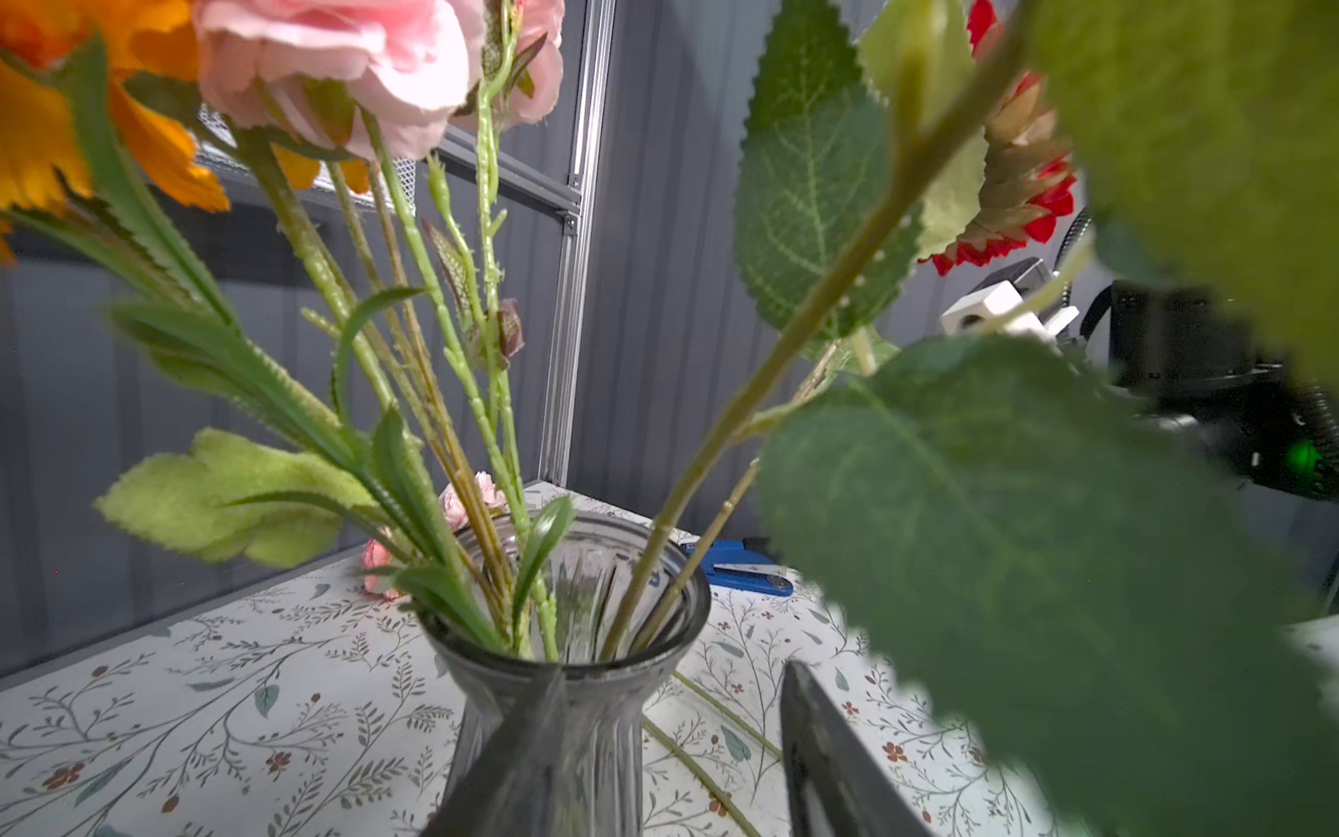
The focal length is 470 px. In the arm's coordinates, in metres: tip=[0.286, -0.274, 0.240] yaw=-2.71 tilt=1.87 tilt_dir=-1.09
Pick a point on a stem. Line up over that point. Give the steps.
Stem: at (657, 734)
Spot straight below the gripper: (669, 682)
Error right in the image ≈ 0.020 m, ignoring height (the point only appears left of the landing spot because of the viewpoint)
Error up in the image ≈ 0.231 m, ignoring height (the point only appears below the landing spot because of the viewpoint)
Image right, in the arm's axes = (cos(yaw), sin(yaw)) = (cos(-2.71), sin(-2.71)) = (-0.908, -0.418)
Image up, in the arm's axes = (-sin(yaw), cos(yaw)) = (0.418, -0.908)
Move = error right * image right + error up * image up = 0.020 * (-0.908, -0.418) + 0.231 * (0.418, -0.908) = (0.078, -0.218) m
Goal = tip + move = (0.286, -0.274) + (0.078, -0.218) = (0.364, -0.492) m
Length of the move = sqrt(0.078^2 + (-0.218)^2) = 0.232 m
Already lined up (within 0.02 m)? 0.232 >= 0.02, so no
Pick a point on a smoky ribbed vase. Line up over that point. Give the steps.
Smoky ribbed vase: at (597, 789)
Spot straight below the gripper: (669, 682)
Error right in the image ≈ -0.013 m
Error up in the image ≈ 0.040 m, ignoring height (the point only appears below the landing spot because of the viewpoint)
Image right, in the arm's axes = (cos(yaw), sin(yaw)) = (cos(-2.71), sin(-2.71)) = (-0.908, -0.418)
Image up, in the arm's axes = (-sin(yaw), cos(yaw)) = (0.418, -0.908)
Move = error right * image right + error up * image up = -0.013 * (-0.908, -0.418) + 0.040 * (0.418, -0.908) = (0.029, -0.031) m
Goal = tip + move = (0.286, -0.274) + (0.029, -0.031) = (0.315, -0.305) m
Length of the move = sqrt(0.029^2 + (-0.031)^2) = 0.042 m
Already lined up (within 0.02 m)? 0.042 >= 0.02, so no
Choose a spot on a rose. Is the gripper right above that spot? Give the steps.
Rose: at (295, 59)
Spot straight below the gripper: (669, 682)
Error right in the image ≈ -0.095 m
Error up in the image ≈ 0.025 m
Image right, in the arm's axes = (cos(yaw), sin(yaw)) = (cos(-2.71), sin(-2.71)) = (-0.908, -0.418)
Image up, in the arm's axes = (-sin(yaw), cos(yaw)) = (0.418, -0.908)
Move = error right * image right + error up * image up = -0.095 * (-0.908, -0.418) + 0.025 * (0.418, -0.908) = (0.097, 0.017) m
Goal = tip + move = (0.286, -0.274) + (0.097, 0.017) = (0.383, -0.257) m
Length of the move = sqrt(0.097^2 + 0.017^2) = 0.098 m
Lined up (within 0.02 m)? 0.098 >= 0.02, so no
